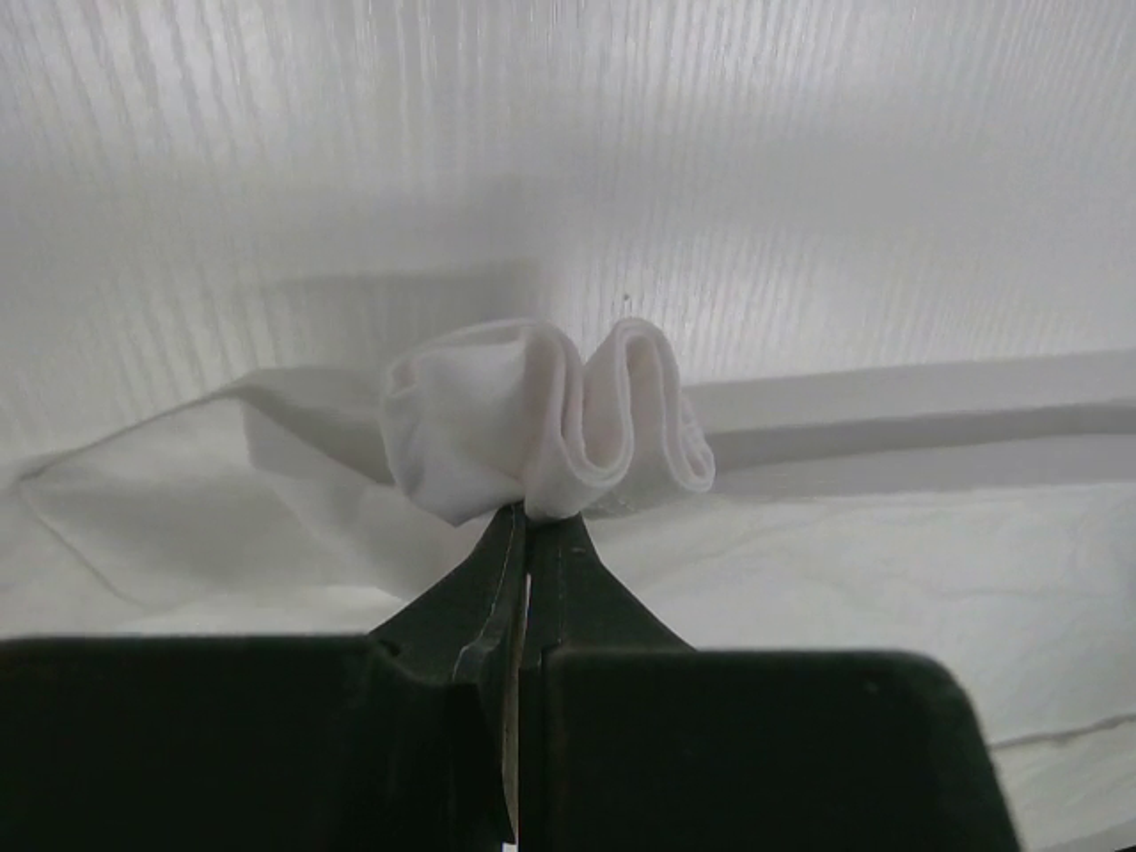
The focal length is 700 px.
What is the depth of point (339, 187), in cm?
13.9
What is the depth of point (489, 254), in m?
0.153
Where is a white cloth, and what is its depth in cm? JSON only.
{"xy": [499, 418], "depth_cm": 13.4}
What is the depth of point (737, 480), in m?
0.205
